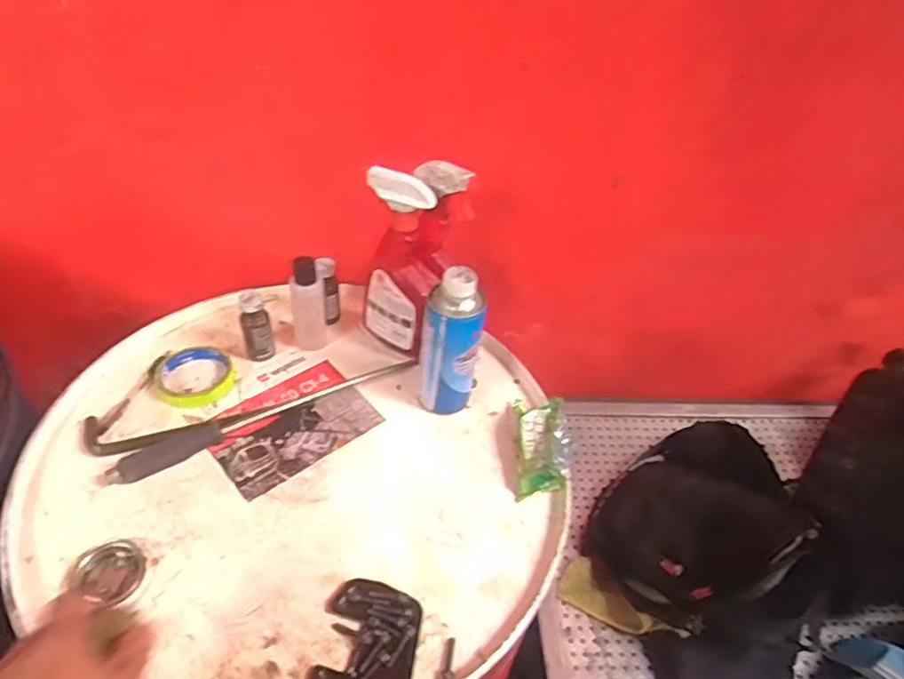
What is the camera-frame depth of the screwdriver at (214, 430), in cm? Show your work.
Edge pixels: (83, 428), (410, 367)
Actual size parallel to the image plane: about 38.2 cm
Size in pixels = sqrt((410 - 83)^2 + (428 - 367)^2) = 333 px
Focal length: about 630 px
Distance from the camera = focal length * actual size / size in pixels = 630 * 38.2 / 333 = 72.3 cm
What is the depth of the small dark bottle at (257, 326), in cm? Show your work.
Edge pixels: (248, 290), (263, 361)
Actual size parallel to the image plane: about 8.8 cm
Size in pixels = sqrt((263 - 248)^2 + (361 - 290)^2) = 73 px
Distance from the camera = focal length * actual size / size in pixels = 630 * 8.8 / 73 = 75.9 cm
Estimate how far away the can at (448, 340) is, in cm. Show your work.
Edge pixels: (463, 265), (439, 414)
Actual size parallel to the image plane: about 17.0 cm
Size in pixels = sqrt((463 - 439)^2 + (414 - 265)^2) = 151 px
Distance from the camera = focal length * actual size / size in pixels = 630 * 17.0 / 151 = 70.9 cm
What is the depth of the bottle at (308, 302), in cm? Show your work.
Edge pixels: (303, 255), (311, 350)
Actual size parallel to the image plane: about 11.9 cm
Size in pixels = sqrt((311 - 303)^2 + (350 - 255)^2) = 95 px
Distance from the camera = focal length * actual size / size in pixels = 630 * 11.9 / 95 = 78.9 cm
